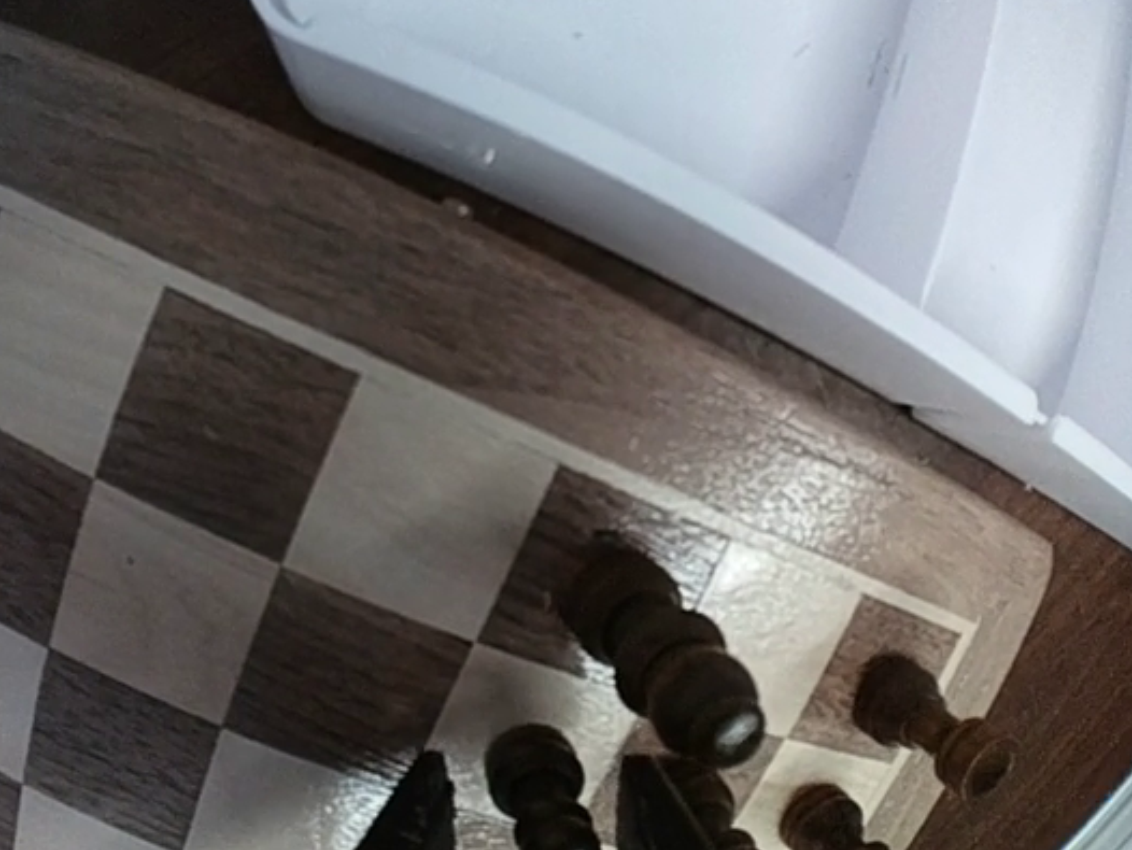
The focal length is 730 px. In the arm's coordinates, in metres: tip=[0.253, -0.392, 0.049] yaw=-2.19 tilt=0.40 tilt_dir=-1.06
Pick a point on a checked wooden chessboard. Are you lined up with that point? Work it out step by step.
Checked wooden chessboard: pixel (177, 560)
Spot straight below the gripper: (537, 786)
Offset right in the picture ≈ -0.051 m
Offset up in the picture ≈ 0.031 m
Picture right, in the arm's axes = (cos(yaw), sin(yaw)) = (cos(-2.19), sin(-2.19)) = (-0.580, -0.814)
Picture up, in the arm's axes = (-sin(yaw), cos(yaw)) = (0.814, -0.580)
Move = offset right * picture right + offset up * picture up = -0.051 * (-0.580, -0.814) + 0.031 * (0.814, -0.580) = (0.055, 0.024) m
Target = tip + move = (0.253, -0.392) + (0.055, 0.024) = (0.308, -0.368) m
Distance to move = sqrt(0.055^2 + 0.024^2) = 0.060 m
Lined up (within 0.02 m)? 0.060 >= 0.02, so no
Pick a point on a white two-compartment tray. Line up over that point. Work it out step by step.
White two-compartment tray: pixel (881, 108)
Spot straight below the gripper: (537, 786)
Offset right in the picture ≈ 0.076 m
Offset up in the picture ≈ 0.113 m
Picture right, in the arm's axes = (cos(yaw), sin(yaw)) = (cos(-2.19), sin(-2.19)) = (-0.580, -0.814)
Picture up, in the arm's axes = (-sin(yaw), cos(yaw)) = (0.814, -0.580)
Move = offset right * picture right + offset up * picture up = 0.076 * (-0.580, -0.814) + 0.113 * (0.814, -0.580) = (0.048, -0.127) m
Target = tip + move = (0.253, -0.392) + (0.048, -0.127) = (0.301, -0.519) m
Distance to move = sqrt(0.048^2 + (-0.127)^2) = 0.136 m
Lined up before moving (within 0.02 m)? 0.136 >= 0.02, so no
